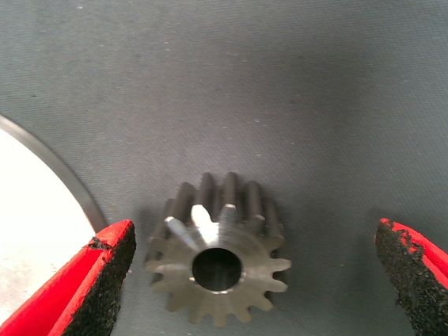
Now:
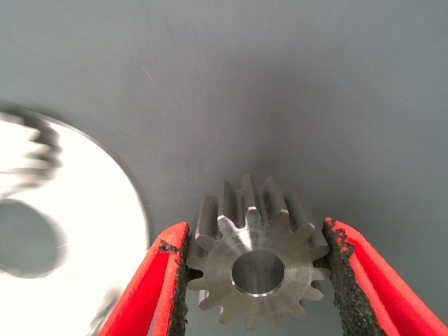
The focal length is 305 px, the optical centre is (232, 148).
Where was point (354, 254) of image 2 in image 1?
on the gripper
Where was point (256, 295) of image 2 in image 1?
moved
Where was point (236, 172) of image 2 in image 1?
[232, 167]
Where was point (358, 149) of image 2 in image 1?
[435, 120]
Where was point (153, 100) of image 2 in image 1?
[90, 59]
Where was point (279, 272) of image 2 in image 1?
on the gripper
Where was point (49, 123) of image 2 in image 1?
out of view
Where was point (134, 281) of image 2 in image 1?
on the gripper
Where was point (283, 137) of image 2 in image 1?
[307, 106]
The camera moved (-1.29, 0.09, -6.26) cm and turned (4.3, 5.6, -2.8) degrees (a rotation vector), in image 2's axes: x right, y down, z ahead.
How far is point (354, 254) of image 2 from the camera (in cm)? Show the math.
Same point in image 1: it moves with the camera, so can't triangulate
Depth by eye ~ 7.7 cm
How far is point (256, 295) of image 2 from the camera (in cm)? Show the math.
Same point in image 1: it moved, so can't triangulate
Depth by eye ~ 8.7 cm
